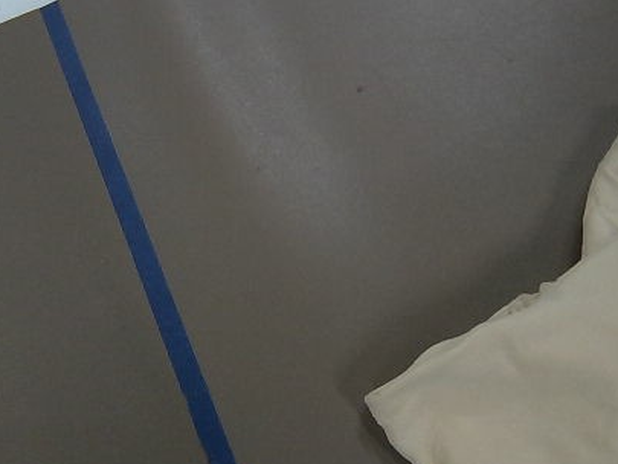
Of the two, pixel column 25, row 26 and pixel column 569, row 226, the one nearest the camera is pixel column 569, row 226.
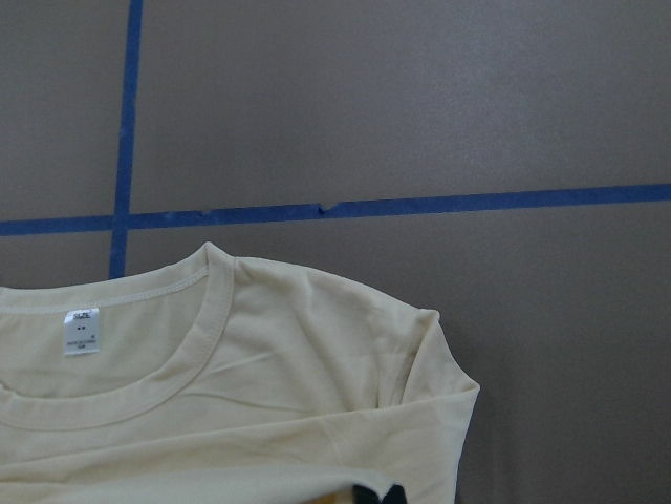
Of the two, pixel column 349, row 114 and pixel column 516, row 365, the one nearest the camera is pixel column 516, row 365.
